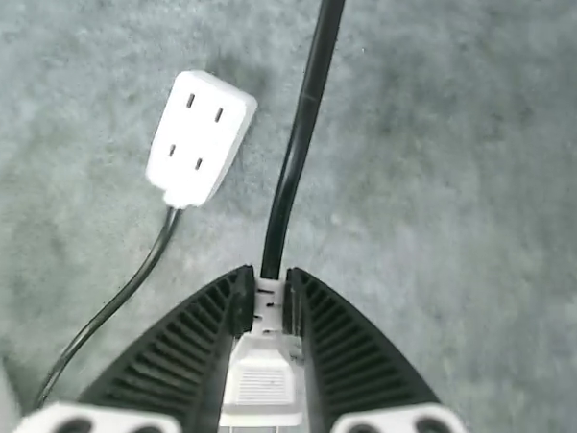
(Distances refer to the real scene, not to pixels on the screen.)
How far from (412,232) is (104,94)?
17.1 cm

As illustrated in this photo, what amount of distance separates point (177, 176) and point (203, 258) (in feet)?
0.188

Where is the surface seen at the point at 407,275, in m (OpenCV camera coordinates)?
(0.058, 0.029, 0.215)

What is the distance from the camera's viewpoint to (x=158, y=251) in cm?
23.0

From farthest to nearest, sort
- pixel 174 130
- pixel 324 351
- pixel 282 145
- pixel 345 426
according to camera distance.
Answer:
1. pixel 282 145
2. pixel 174 130
3. pixel 324 351
4. pixel 345 426

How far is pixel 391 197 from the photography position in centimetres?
21.2

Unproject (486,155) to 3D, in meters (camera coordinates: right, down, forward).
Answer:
(0.091, -0.028, 0.203)

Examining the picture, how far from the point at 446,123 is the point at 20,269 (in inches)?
9.45

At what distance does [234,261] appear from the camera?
9.06 inches

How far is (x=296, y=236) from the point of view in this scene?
224mm

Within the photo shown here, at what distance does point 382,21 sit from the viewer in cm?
20.1

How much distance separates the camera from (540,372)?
215mm

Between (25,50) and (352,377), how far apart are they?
0.234 m

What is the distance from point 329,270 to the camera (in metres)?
0.221

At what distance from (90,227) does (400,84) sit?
178 millimetres

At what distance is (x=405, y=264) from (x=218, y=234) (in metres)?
0.096

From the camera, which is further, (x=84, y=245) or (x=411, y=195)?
(x=84, y=245)

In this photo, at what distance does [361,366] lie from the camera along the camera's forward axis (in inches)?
3.61

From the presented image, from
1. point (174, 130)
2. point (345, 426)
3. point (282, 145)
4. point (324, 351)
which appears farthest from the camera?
point (282, 145)

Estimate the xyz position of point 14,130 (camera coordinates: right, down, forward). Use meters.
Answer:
(-0.147, -0.046, 0.232)

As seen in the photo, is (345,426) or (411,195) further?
(411,195)

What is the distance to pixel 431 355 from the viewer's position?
220 mm
